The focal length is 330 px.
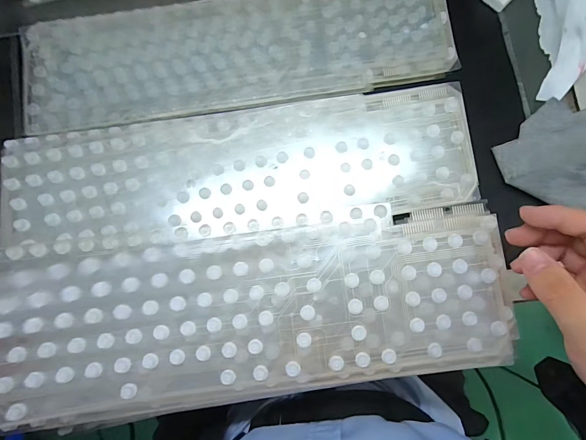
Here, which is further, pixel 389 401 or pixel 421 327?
pixel 389 401

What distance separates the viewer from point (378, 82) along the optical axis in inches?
12.23

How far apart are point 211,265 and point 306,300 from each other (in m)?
0.075

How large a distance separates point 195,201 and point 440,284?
8.33 inches

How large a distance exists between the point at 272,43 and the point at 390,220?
8.38 inches

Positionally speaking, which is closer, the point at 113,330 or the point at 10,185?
the point at 113,330

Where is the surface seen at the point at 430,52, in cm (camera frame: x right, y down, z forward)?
(13.3, -15.9, 30.7)

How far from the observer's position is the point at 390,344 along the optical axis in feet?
0.749

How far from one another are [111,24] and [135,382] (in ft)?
1.113

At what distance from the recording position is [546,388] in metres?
0.238

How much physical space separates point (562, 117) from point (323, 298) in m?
0.280

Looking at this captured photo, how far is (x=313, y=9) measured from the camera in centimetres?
33.0

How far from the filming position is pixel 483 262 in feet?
0.752

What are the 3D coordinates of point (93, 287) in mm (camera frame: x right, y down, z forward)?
(-137, 48, 242)

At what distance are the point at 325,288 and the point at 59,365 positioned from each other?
196 millimetres

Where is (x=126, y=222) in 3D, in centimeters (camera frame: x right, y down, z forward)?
(-14.1, 0.3, 29.8)

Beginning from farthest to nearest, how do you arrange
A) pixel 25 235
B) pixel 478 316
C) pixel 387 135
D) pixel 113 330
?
pixel 25 235 > pixel 387 135 > pixel 113 330 > pixel 478 316

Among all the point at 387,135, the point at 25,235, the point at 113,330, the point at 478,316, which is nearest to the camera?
the point at 478,316

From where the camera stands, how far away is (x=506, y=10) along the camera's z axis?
31.6 cm

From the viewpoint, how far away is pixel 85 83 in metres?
0.346

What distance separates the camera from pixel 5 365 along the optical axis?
246 mm

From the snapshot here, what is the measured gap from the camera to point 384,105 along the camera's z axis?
286 millimetres

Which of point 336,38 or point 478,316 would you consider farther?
point 336,38
